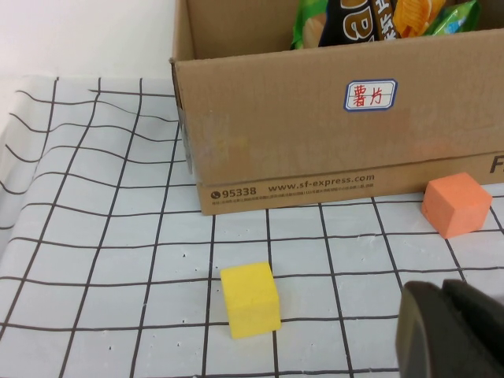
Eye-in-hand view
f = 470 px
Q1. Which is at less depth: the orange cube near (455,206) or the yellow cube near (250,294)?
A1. yellow cube

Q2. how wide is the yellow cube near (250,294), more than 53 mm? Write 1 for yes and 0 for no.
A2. 0

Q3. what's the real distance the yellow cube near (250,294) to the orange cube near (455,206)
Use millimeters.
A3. 178

